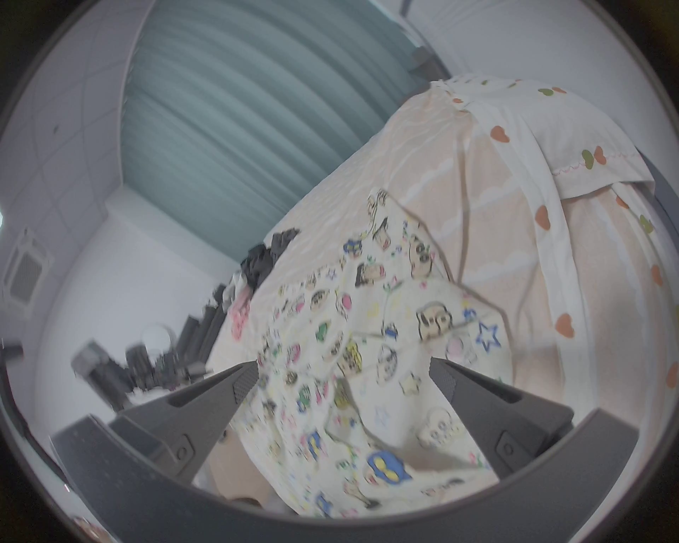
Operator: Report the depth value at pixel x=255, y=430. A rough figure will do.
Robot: Approx. 325 millimetres
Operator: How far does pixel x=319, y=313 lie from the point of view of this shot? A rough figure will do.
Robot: Approx. 377 millimetres
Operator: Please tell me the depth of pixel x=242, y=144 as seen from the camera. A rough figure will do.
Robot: Approx. 1269 millimetres
